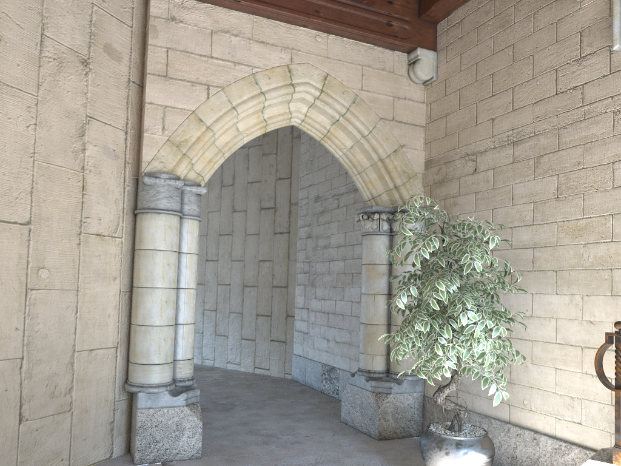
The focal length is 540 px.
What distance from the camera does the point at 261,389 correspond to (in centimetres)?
567

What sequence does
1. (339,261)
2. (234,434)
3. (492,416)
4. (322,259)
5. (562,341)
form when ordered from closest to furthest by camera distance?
(562,341)
(492,416)
(234,434)
(339,261)
(322,259)

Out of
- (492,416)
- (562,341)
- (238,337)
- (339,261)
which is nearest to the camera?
(562,341)

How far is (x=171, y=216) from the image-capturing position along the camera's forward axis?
335 centimetres

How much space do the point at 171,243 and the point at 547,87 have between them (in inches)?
96.2

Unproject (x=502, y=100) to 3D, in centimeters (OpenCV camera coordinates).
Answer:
(125, -102, 349)

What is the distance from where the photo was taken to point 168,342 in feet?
10.9

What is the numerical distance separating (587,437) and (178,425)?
2.31 meters

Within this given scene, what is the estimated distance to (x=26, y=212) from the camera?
2.76 metres

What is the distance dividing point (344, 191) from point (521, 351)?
8.83 ft

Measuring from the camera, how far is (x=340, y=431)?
4.12 meters

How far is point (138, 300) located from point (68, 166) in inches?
34.4

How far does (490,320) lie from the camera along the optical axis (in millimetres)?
2661

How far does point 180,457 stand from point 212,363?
13.1 feet

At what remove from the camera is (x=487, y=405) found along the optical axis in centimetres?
346

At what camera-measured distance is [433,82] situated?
4167mm

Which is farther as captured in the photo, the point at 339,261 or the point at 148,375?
the point at 339,261

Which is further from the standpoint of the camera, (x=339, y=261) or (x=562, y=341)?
(x=339, y=261)

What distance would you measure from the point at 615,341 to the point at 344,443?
205 centimetres

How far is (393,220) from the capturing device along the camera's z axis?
164 inches

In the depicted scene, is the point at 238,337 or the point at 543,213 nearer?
the point at 543,213

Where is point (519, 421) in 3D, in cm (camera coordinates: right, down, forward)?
(125, 98, 321)

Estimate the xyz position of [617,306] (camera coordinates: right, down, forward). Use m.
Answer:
(1.53, 0.24, 2.68)
